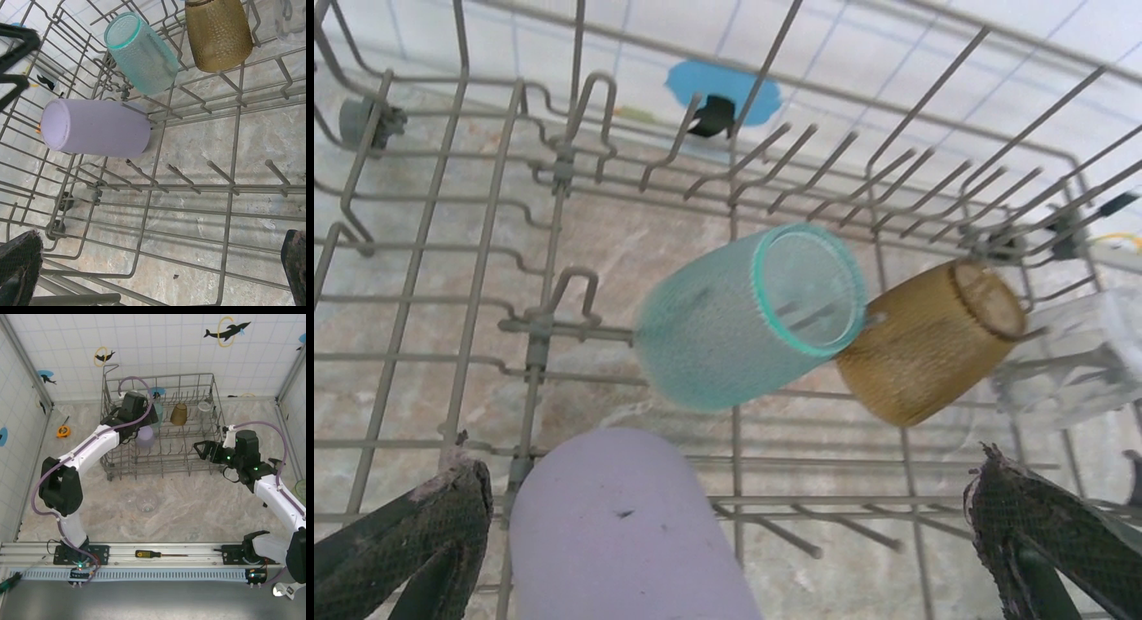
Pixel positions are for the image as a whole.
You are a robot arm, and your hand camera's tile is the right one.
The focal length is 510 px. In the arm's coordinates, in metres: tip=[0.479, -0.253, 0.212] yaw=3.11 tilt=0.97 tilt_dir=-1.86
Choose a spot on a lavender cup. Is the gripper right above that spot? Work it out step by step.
Lavender cup: at (619, 529)
Spot straight below the gripper: (651, 512)
Offset right in the image ≈ -0.010 m
Offset up in the image ≈ -0.005 m
Image right, in the arm's axes = (cos(yaw), sin(yaw)) = (cos(3.11), sin(3.11)) = (-1.000, 0.032)
Image up, in the arm's axes = (-sin(yaw), cos(yaw)) = (-0.032, -1.000)
Move = offset right · image right + offset up · image up = -0.010 · (-1.000, 0.032) + (-0.005) · (-0.032, -1.000) = (0.010, 0.005) m
Goal = tip + move = (0.479, -0.253) + (0.010, 0.005) = (0.489, -0.248) m
Length of the move = √(0.010² + 0.005²) = 0.011 m
Lined up (within 0.02 m)? 0.011 < 0.02, so yes
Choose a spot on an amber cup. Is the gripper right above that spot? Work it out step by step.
Amber cup: at (929, 342)
Spot straight below the gripper: (651, 512)
Offset right in the image ≈ 0.136 m
Offset up in the image ≈ 0.080 m
Image right, in the arm's axes = (cos(yaw), sin(yaw)) = (cos(3.11), sin(3.11)) = (-1.000, 0.032)
Image up, in the arm's axes = (-sin(yaw), cos(yaw)) = (-0.032, -1.000)
Move = offset right · image right + offset up · image up = 0.136 · (-1.000, 0.032) + 0.080 · (-0.032, -1.000) = (-0.139, -0.076) m
Goal = tip + move = (0.479, -0.253) + (-0.139, -0.076) = (0.340, -0.329) m
Length of the move = √((-0.139)² + (-0.076)²) = 0.158 m
Lined up (within 0.02 m)? 0.158 ≥ 0.02, so no
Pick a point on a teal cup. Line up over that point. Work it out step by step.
Teal cup: at (749, 316)
Spot straight below the gripper: (651, 512)
Offset right in the image ≈ 0.031 m
Offset up in the image ≈ 0.068 m
Image right, in the arm's axes = (cos(yaw), sin(yaw)) = (cos(3.11), sin(3.11)) = (-1.000, 0.032)
Image up, in the arm's axes = (-sin(yaw), cos(yaw)) = (-0.032, -1.000)
Move = offset right · image right + offset up · image up = 0.031 · (-1.000, 0.032) + 0.068 · (-0.032, -1.000) = (-0.033, -0.067) m
Goal = tip + move = (0.479, -0.253) + (-0.033, -0.067) = (0.446, -0.320) m
Length of the move = √((-0.033)² + (-0.067)²) = 0.075 m
Lined up to begin with (within 0.02 m)? 0.075 ≥ 0.02, so no
